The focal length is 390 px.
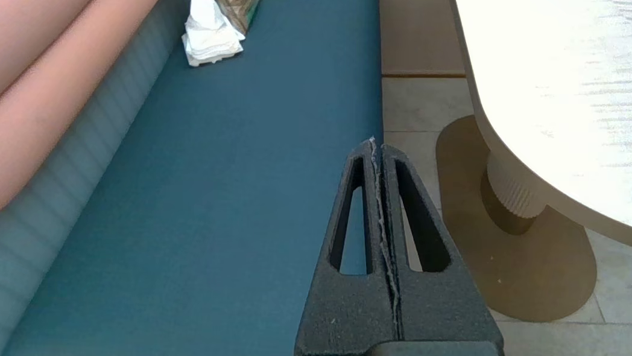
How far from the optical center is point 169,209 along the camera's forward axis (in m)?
0.708

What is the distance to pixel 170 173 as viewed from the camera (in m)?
0.764

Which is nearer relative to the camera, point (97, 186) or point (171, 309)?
point (171, 309)

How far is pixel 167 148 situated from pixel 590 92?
71.9 centimetres

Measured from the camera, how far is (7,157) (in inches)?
20.95

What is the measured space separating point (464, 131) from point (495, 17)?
3.309ft

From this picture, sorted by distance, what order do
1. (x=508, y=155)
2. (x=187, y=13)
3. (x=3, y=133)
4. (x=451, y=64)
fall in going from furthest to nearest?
(x=451, y=64), (x=187, y=13), (x=3, y=133), (x=508, y=155)

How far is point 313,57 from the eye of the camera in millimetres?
969

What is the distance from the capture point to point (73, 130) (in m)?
0.720

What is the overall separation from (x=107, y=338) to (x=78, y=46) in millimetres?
460

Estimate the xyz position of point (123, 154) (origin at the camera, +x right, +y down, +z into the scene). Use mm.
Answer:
(-385, -48, 815)

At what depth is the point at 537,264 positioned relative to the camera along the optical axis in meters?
1.069

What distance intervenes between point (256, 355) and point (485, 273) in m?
0.767

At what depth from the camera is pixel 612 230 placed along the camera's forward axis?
28.4 centimetres

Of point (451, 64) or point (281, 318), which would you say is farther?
point (451, 64)

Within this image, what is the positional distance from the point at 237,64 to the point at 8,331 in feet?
2.224

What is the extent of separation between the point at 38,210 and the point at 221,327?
0.350m

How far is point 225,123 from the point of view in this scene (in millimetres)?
842

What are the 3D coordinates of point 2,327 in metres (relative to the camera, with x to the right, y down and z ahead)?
(-0.438, 0.210, 0.578)

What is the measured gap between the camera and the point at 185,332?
1.851 feet

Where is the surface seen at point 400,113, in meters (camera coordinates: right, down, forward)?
(0.341, -0.261, 1.565)

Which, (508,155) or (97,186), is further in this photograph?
(97,186)

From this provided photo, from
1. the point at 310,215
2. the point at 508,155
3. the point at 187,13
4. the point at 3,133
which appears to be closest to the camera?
the point at 508,155
